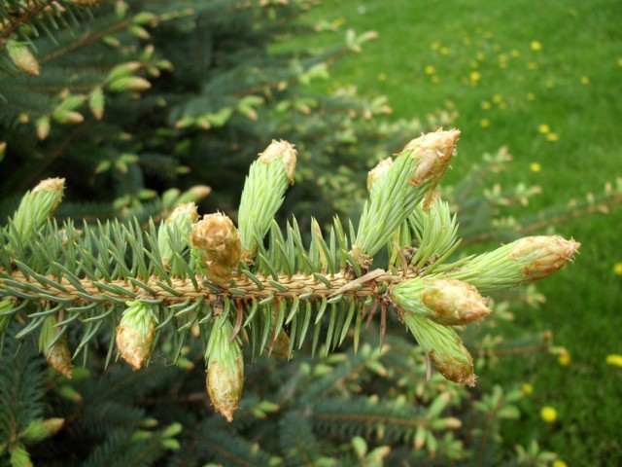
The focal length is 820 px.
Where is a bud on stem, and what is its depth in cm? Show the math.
Position in the image: (403, 190)
Edge pixels: (353, 256), (453, 129)
Apparent size = √((453 − 353)² + (256 − 129)²) = 162 px
True size ≈ 4.3 cm
Distance from the camera = focal length × true size / apparent size = 820 × 4.3 / 162 = 21.8 cm
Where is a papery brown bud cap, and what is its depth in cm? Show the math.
Position in the image: (542, 255)
Edge pixels: (511, 258), (580, 245)
Apparent size = √((580 − 511)² + (258 − 245)²) = 70 px
True size ≈ 1.8 cm
Distance from the camera = focal length × true size / apparent size = 820 × 1.8 / 70 = 21.1 cm
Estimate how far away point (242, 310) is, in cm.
22.2
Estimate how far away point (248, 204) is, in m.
0.230
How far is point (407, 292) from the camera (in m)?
0.206
